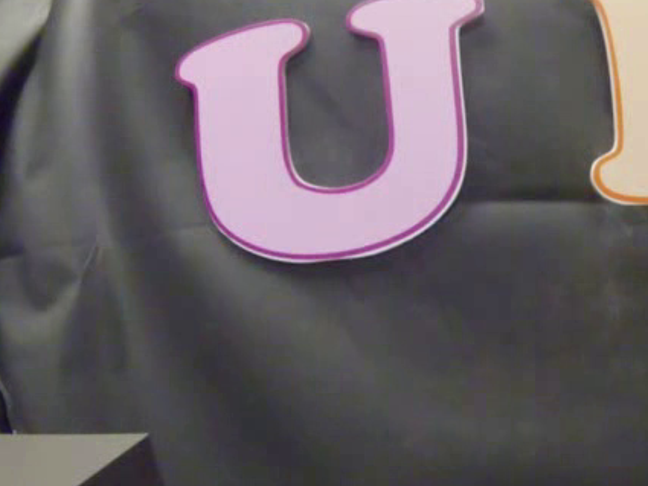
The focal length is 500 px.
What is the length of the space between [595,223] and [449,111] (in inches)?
7.05

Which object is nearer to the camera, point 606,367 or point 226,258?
point 606,367

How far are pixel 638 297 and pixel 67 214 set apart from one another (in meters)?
0.607

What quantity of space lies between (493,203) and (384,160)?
0.350 ft

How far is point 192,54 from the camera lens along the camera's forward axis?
0.511 metres

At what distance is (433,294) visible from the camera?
0.433 m

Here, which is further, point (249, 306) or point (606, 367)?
point (249, 306)

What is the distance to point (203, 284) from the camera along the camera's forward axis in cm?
48.7

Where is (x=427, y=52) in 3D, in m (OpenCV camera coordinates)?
(0.082, -0.217, 0.450)

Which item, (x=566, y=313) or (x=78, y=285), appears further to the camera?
(x=78, y=285)

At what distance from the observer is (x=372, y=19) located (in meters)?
0.466

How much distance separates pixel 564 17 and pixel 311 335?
0.448 meters

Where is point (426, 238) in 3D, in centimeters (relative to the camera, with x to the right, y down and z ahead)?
(8.9, -0.5, 43.9)

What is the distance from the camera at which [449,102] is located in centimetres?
44.2

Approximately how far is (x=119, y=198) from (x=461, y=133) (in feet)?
1.156

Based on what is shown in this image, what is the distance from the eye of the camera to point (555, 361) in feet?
1.315

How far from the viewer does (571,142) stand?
42.3 cm

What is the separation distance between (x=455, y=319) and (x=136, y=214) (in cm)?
34.9

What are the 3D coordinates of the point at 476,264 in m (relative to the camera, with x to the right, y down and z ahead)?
(0.133, 0.020, 0.427)

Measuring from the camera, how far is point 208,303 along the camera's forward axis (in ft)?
1.587

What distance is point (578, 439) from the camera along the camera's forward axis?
38.3cm
